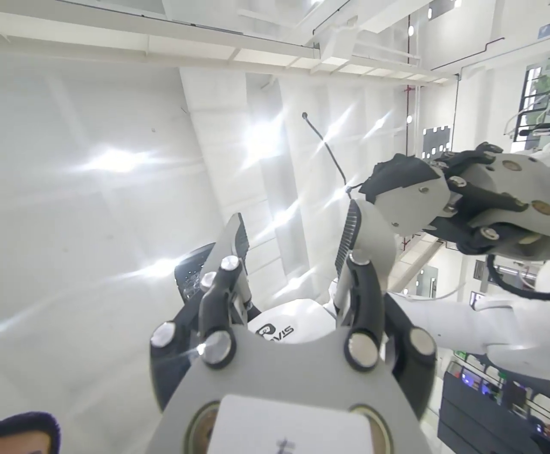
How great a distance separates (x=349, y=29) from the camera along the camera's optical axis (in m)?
4.470

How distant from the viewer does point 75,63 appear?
11.144 feet

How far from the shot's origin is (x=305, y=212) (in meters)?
6.638

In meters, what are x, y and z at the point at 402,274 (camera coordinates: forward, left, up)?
(6.319, -3.686, -2.057)

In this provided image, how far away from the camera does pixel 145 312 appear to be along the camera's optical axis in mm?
4413

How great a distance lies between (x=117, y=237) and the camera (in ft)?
13.433

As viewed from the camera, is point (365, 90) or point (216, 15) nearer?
point (216, 15)

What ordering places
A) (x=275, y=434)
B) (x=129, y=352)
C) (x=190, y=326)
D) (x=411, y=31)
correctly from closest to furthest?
(x=275, y=434) → (x=190, y=326) → (x=129, y=352) → (x=411, y=31)

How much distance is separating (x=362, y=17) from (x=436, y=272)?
7.084 metres

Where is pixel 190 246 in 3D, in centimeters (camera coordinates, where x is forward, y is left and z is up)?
(510.3, 271.3, -91.5)

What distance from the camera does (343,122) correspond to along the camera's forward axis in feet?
21.705

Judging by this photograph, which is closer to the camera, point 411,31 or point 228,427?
point 228,427

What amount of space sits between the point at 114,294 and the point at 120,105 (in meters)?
3.962

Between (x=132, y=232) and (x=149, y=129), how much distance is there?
2332 mm

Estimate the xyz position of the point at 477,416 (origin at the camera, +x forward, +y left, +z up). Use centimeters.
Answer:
(294.0, -289.2, -317.7)

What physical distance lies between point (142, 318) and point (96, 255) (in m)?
1.737

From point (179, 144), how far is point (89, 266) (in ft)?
10.271

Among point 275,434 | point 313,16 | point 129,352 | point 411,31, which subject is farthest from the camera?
point 411,31

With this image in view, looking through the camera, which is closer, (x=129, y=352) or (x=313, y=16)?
(x=129, y=352)

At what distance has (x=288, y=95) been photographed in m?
5.814

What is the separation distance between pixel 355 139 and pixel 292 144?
2411 mm

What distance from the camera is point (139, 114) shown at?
411.0 cm

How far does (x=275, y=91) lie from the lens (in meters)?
5.781
